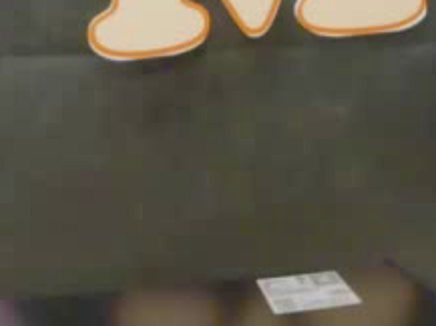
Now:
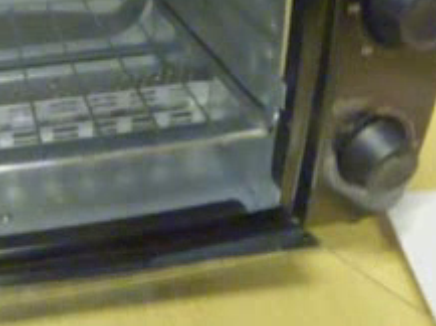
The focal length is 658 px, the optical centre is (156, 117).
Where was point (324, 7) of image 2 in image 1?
out of view
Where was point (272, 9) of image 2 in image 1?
out of view
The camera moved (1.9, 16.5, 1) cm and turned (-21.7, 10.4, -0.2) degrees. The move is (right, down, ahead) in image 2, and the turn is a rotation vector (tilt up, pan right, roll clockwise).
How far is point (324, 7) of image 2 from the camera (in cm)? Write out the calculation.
Same point in image 1: out of view, so can't triangulate
Estimated depth ~ 23.7 cm
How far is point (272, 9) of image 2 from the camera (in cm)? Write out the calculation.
Same point in image 1: out of view, so can't triangulate
Estimated depth ~ 25.9 cm
